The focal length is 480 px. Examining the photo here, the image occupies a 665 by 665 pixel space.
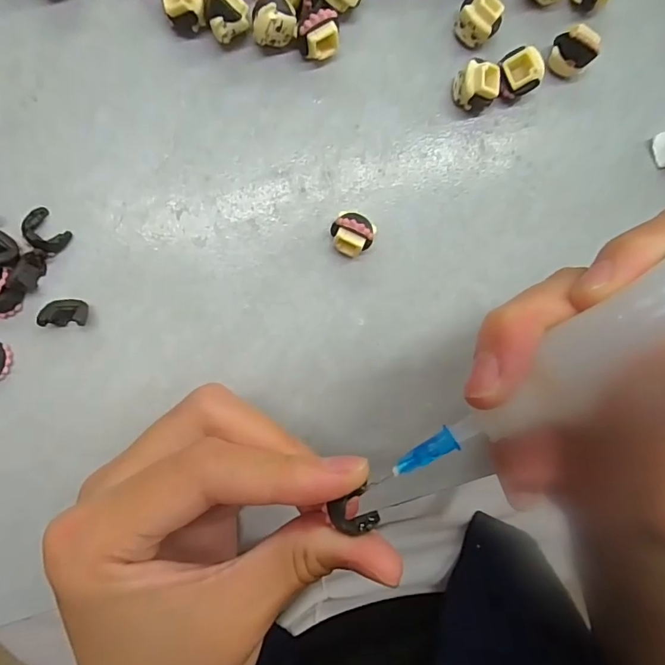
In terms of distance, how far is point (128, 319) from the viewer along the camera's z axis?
0.594 feet

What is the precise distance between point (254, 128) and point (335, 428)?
12.1 cm

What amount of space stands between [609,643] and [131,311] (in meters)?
0.315

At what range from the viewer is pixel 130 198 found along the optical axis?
179 mm

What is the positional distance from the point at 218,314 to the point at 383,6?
0.135m

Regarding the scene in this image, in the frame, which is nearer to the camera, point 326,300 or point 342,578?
point 326,300

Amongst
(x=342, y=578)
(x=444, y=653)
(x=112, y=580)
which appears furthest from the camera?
(x=342, y=578)

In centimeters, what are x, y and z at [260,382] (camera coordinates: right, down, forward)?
(-2.8, 2.0, 18.8)

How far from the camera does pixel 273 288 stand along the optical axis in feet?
0.615

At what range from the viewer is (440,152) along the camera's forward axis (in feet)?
0.629

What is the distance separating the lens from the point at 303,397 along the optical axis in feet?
0.624

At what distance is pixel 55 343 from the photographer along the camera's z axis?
17.8cm

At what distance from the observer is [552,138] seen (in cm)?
19.6

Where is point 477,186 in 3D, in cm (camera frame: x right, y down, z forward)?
(5.9, -5.9, 19.4)

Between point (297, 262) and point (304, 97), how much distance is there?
0.063 m

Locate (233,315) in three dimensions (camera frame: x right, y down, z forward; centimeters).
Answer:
(-3.8, -0.7, 18.6)

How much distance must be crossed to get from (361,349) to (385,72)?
109 millimetres

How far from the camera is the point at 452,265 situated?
195mm

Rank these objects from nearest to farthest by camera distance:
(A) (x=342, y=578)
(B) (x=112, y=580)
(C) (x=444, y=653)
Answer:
(B) (x=112, y=580)
(C) (x=444, y=653)
(A) (x=342, y=578)

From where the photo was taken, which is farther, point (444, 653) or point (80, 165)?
point (444, 653)

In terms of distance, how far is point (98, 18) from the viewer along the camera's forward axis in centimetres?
17.4

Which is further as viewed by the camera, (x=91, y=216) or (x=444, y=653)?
(x=444, y=653)

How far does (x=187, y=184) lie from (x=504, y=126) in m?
0.128
